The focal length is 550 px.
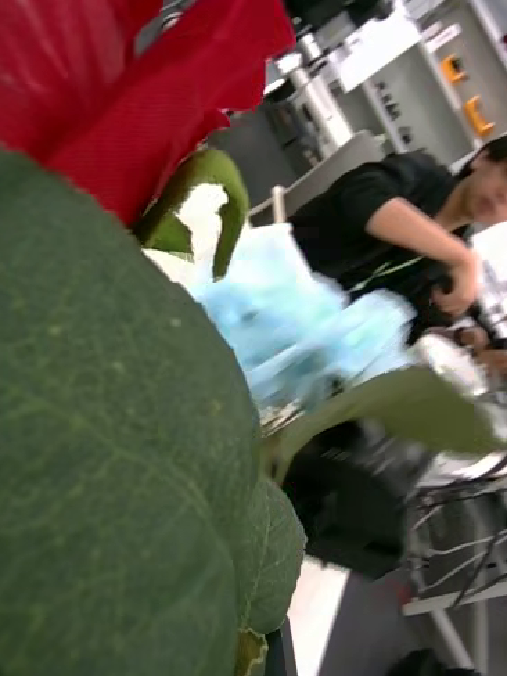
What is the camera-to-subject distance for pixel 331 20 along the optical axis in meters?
2.05

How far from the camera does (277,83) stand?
207.8 cm

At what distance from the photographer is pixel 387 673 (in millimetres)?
2330

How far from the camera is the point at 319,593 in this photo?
0.74m

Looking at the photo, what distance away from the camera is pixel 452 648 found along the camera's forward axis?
2.69 metres

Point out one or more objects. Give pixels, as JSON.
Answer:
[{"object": "leaf", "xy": [65, 488]}]
